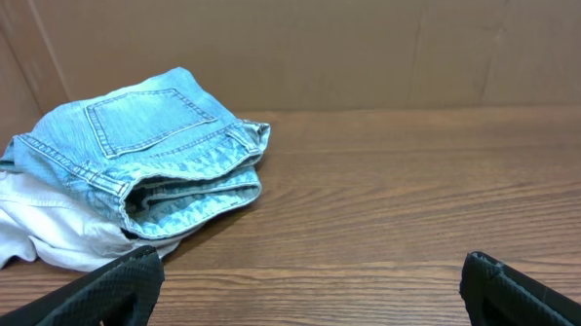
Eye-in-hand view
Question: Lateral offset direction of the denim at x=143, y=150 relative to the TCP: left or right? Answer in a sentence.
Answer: The denim at x=143, y=150 lies to the gripper's left.

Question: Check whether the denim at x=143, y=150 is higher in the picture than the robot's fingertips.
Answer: Yes.

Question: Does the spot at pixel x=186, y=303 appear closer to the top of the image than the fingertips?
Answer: No.

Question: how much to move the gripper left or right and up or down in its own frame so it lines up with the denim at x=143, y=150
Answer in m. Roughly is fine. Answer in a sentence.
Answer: The in-plane displacement from the gripper axis to the denim at x=143, y=150 amounts to 0.19 m to the left and 0.08 m down.

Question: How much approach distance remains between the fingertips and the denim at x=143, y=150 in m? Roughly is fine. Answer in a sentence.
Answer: Depth-wise, along the approach, the denim at x=143, y=150 lies in front of the fingers by 0.25 m.

